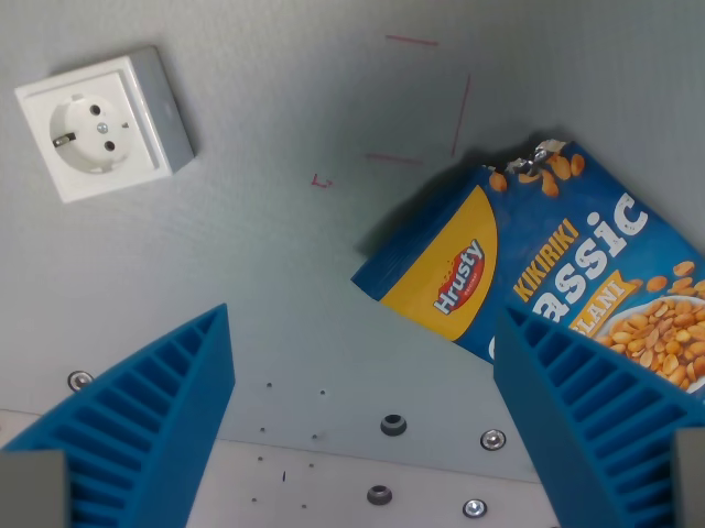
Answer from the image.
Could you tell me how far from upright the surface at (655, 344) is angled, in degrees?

67 deg

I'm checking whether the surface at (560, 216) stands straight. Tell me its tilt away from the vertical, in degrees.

80 deg

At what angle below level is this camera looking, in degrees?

68 deg

